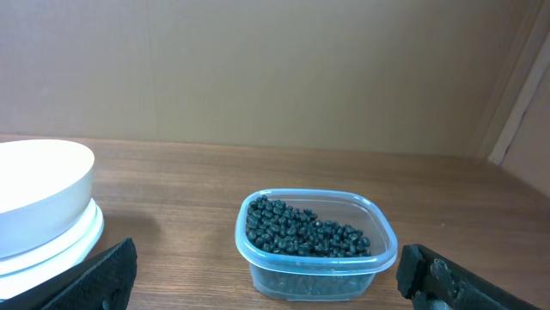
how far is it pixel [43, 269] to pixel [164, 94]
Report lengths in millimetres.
392 mm

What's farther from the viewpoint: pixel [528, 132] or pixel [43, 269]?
pixel [528, 132]

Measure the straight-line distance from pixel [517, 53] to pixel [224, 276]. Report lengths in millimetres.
693 mm

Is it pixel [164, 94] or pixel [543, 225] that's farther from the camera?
pixel [164, 94]

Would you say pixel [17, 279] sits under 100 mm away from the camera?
no

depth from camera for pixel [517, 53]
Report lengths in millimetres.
558 mm

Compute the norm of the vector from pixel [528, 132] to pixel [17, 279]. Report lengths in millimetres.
849 mm

